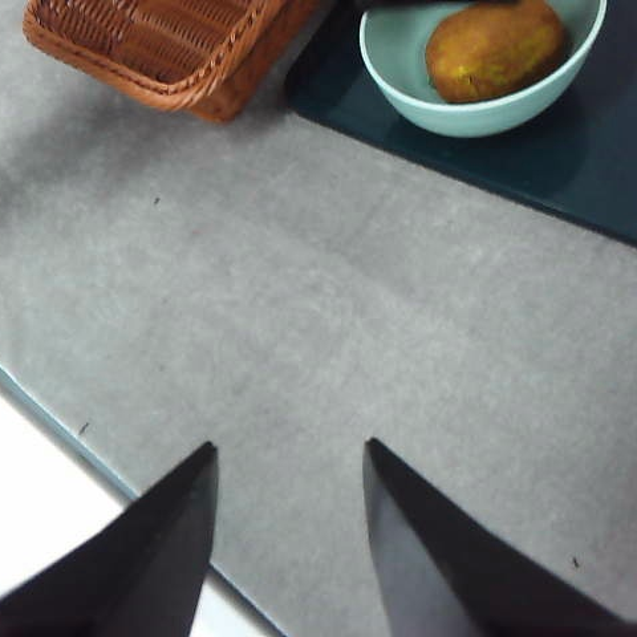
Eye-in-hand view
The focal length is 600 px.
Input: Are my fingertips within 10 cm of the kiwifruit at 495,52? Yes or no?
Output: No
Input: Relative move from jaws to the bowl at 412,82 in centimeters?
Output: 7.1 cm to the right / 7.3 cm up / 26.9 cm forward
